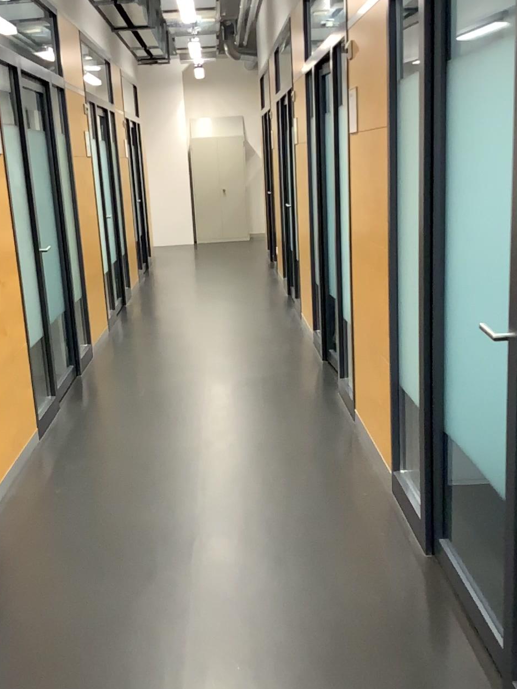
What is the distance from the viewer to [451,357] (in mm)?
2895

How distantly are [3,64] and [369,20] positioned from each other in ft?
6.23

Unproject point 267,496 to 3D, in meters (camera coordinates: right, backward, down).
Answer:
(0.04, -3.92, 0.69)

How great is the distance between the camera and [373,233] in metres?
3.99

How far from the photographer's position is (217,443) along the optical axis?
15.3 ft

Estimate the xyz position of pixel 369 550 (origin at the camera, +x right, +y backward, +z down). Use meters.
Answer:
(0.43, -3.33, 0.79)

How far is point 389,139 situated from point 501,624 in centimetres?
193

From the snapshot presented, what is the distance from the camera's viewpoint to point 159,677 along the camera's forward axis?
255cm

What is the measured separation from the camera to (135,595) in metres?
3.05

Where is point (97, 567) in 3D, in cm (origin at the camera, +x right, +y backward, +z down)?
(-61, -328, 85)

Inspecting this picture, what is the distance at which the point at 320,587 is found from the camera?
3.06 m

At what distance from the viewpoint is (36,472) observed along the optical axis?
4271 mm

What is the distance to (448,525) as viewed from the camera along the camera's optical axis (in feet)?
10.6

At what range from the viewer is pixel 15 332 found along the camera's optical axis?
434 centimetres
